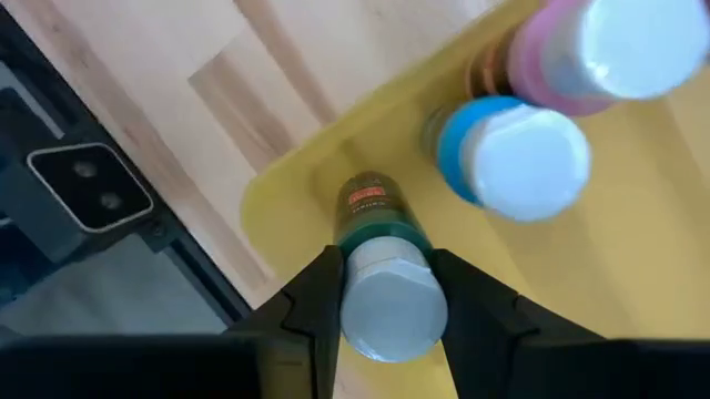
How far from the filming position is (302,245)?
202 mm

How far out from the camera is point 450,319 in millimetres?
86

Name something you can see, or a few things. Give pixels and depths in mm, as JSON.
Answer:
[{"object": "white cap", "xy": [377, 239], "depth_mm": 98}, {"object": "blue bottle", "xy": [510, 155], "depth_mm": 83}]

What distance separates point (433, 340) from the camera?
0.08 m

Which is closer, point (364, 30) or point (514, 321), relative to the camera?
point (514, 321)

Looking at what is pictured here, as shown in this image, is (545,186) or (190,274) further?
(190,274)

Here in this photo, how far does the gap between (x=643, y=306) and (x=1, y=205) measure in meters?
0.32

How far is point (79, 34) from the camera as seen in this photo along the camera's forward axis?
0.18 meters

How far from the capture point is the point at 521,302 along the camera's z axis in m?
0.07

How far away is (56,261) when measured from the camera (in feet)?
0.52

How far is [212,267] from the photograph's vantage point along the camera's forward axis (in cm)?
21.2

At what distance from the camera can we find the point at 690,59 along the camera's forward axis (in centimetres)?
7.5

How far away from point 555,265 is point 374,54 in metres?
0.15

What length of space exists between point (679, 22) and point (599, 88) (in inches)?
0.74

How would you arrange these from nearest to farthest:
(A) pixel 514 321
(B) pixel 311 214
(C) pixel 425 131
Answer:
1. (A) pixel 514 321
2. (C) pixel 425 131
3. (B) pixel 311 214

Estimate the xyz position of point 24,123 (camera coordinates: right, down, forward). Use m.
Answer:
(-0.152, -0.036, 0.164)

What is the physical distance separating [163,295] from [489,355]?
0.698ft

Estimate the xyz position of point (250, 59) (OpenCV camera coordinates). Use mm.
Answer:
(-53, -71, 179)
